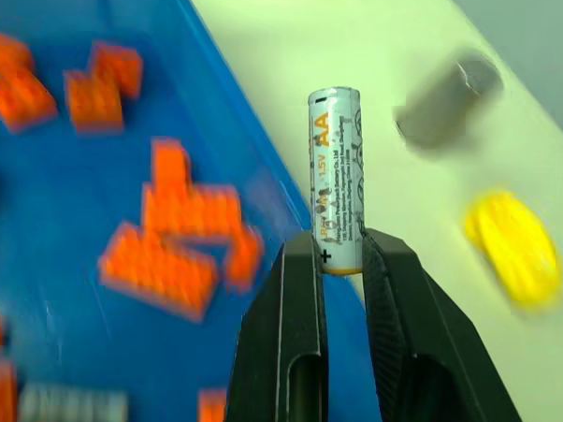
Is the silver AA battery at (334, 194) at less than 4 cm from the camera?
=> No.
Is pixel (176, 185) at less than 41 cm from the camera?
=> Yes.
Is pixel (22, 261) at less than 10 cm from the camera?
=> No.
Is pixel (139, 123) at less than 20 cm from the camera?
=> No.
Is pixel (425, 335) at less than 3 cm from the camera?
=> No.
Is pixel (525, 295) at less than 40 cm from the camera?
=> Yes.
